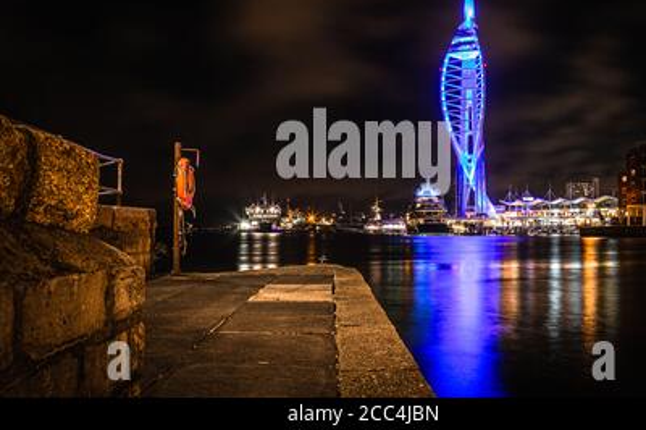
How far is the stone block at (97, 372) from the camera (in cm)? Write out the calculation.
Edge pixels: (91, 344), (97, 396)
Physical size: about 32.3 cm
Size in pixels = sqrt((97 - 91)^2 + (396 - 344)^2) = 52 px
Focal length: about 650 px
Distance from the camera = focal length * physical size / size in pixels = 650 * 32.3 / 52 = 403.7 cm
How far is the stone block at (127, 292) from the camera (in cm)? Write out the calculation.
Edge pixels: (129, 266), (125, 317)
Physical size: about 34.7 cm
Size in pixels = sqrt((129 - 125)^2 + (317 - 266)^2) = 51 px
Distance from the camera = focal length * physical size / size in pixels = 650 * 34.7 / 51 = 442.3 cm
